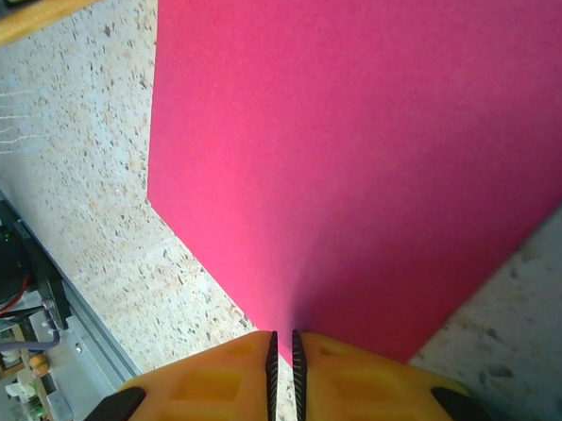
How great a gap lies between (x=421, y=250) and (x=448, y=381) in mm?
24

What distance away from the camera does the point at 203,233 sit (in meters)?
0.112

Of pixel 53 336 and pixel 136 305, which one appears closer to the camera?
pixel 136 305

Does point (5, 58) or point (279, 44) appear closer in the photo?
point (279, 44)

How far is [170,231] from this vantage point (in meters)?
0.129

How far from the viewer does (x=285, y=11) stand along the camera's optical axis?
66 mm

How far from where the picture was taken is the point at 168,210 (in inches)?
4.84

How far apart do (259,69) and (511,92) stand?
0.046m

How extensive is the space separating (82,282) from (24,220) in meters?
0.180

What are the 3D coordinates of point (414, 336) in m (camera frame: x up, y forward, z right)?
(-0.023, 0.067, 0.024)

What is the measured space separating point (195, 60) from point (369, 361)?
0.077m

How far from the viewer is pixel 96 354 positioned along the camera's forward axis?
31.0 cm

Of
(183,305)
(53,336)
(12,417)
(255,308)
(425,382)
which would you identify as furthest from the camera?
(12,417)

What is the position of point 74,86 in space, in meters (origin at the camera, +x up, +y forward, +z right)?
(0.052, 0.154, -0.087)

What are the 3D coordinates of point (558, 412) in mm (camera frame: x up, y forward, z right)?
(-29, 53, 40)

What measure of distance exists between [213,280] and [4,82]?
0.776 ft

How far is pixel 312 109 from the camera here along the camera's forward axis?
68mm

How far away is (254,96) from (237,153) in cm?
1.5

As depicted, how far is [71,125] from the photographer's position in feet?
0.568

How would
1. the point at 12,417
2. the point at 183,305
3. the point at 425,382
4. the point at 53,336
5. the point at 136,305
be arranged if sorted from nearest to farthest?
the point at 425,382 → the point at 183,305 → the point at 136,305 → the point at 53,336 → the point at 12,417

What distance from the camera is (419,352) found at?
0.068 m

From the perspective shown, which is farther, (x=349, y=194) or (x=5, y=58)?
(x=5, y=58)

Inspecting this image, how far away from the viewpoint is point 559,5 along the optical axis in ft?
0.131
